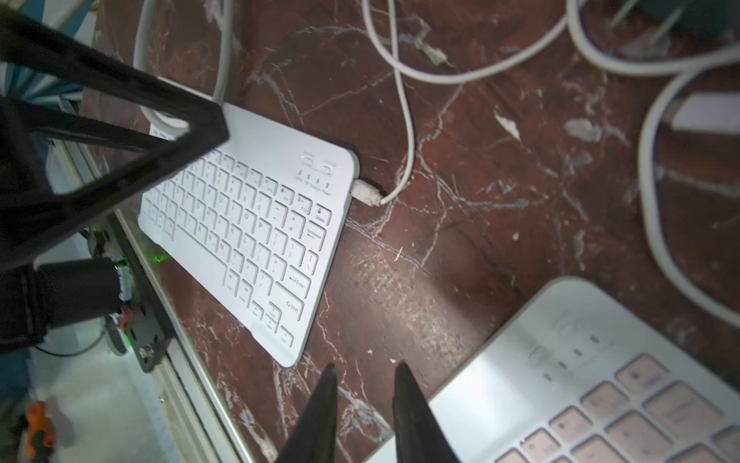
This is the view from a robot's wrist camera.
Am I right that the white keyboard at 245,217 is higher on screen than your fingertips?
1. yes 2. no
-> 1
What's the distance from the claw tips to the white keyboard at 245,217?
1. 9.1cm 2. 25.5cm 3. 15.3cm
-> 3
